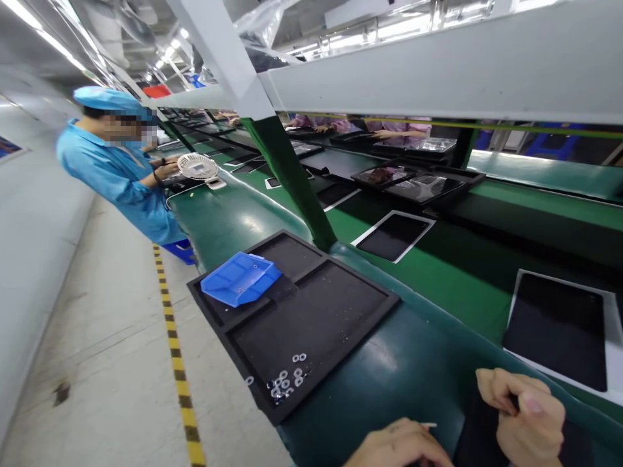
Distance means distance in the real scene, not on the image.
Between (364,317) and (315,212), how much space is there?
0.30m

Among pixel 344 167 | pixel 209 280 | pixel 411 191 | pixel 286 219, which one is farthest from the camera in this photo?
pixel 344 167

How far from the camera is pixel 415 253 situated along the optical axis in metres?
0.47

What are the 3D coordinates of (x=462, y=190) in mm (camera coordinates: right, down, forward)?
(512, -198, 596)

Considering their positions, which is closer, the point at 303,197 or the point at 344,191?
the point at 303,197

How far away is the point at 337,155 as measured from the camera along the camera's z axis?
48.82 inches

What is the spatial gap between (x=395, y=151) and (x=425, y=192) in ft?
1.40

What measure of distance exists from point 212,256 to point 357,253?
0.47 meters

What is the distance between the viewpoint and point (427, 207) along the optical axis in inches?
23.11

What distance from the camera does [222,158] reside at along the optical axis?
1702 mm

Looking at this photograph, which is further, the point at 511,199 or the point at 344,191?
the point at 344,191

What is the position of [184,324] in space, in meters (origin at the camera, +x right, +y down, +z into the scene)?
(-0.767, 0.759, 1.505)

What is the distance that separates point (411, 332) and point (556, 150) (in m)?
2.59

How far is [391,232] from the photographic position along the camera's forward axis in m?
0.55

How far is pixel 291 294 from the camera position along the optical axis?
0.49 metres

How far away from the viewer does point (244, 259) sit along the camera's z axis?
0.59 meters

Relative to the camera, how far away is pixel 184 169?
114.3cm

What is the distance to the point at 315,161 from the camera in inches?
50.96

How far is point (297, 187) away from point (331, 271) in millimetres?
269

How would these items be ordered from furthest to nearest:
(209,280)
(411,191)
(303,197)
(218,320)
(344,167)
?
1. (344,167)
2. (411,191)
3. (209,280)
4. (218,320)
5. (303,197)

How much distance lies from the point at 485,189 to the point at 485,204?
0.328 ft

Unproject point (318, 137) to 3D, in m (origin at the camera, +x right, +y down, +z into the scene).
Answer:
(0.063, -1.041, 1.682)

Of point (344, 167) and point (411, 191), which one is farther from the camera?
point (344, 167)
